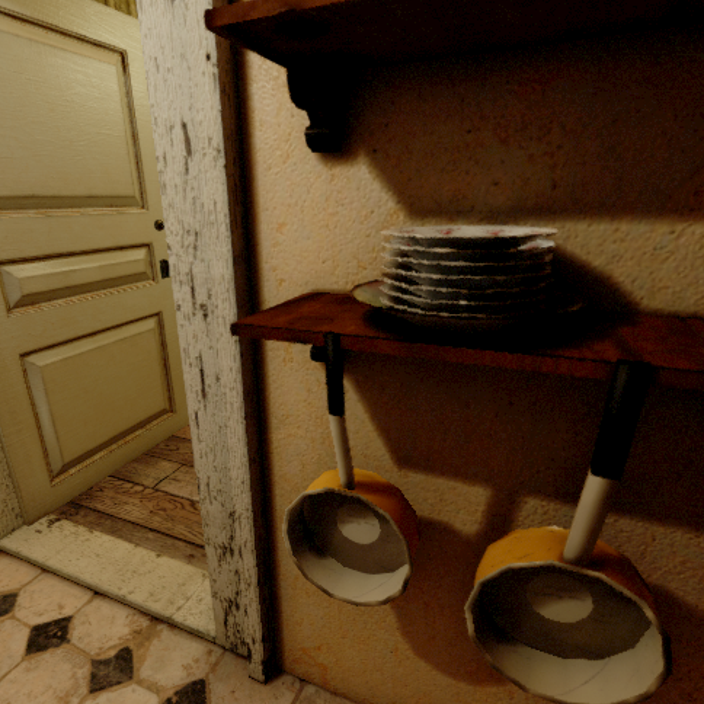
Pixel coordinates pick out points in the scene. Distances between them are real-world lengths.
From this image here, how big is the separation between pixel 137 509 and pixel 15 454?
0.56 metres

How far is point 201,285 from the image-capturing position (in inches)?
40.7

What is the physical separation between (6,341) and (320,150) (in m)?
1.59

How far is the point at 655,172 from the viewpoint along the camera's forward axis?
72 cm

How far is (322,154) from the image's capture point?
2.85 ft

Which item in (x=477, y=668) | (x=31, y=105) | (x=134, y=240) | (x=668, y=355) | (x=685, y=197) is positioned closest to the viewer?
(x=668, y=355)

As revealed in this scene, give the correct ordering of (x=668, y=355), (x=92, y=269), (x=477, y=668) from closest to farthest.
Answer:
(x=668, y=355) → (x=477, y=668) → (x=92, y=269)

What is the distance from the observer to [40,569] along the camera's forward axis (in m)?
1.67

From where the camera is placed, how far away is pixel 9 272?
172 cm

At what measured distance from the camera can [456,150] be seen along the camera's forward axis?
794 millimetres

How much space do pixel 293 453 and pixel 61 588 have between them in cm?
123

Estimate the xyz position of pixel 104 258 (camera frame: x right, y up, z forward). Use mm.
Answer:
(-1173, 437, 2128)

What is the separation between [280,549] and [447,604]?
1.43 ft

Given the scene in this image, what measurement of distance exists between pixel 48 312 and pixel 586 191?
1.98 m

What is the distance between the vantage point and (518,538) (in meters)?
0.76

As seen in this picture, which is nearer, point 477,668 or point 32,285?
point 477,668

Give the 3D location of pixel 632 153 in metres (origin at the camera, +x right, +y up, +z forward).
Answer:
(0.39, 0.28, 0.72)

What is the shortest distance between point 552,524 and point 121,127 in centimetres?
236

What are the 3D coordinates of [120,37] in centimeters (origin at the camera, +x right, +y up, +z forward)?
(-105, 141, 210)

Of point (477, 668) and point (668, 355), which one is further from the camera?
point (477, 668)

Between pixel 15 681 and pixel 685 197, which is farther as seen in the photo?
pixel 15 681

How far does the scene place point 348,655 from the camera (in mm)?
1218

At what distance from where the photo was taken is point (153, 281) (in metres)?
2.45
